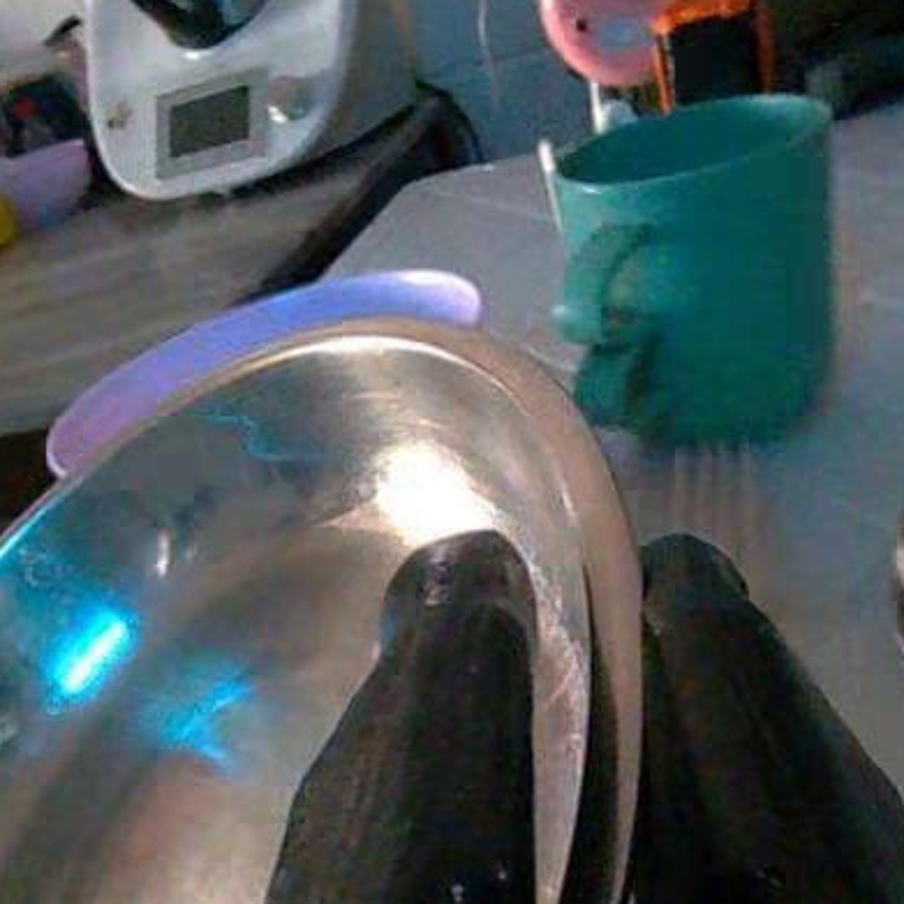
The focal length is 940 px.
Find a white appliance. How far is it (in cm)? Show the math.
Position in the image: (230, 77)
Edge pixels: (89, 85), (412, 85)
Size in pixels = 412 - 89 = 323 px
True size ≈ 30.2 cm
Distance from the camera = focal length * true size / size in pixels = 940 * 30.2 / 323 = 87.9 cm
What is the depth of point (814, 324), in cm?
27.1
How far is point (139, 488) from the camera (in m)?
0.174
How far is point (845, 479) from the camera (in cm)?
25.8
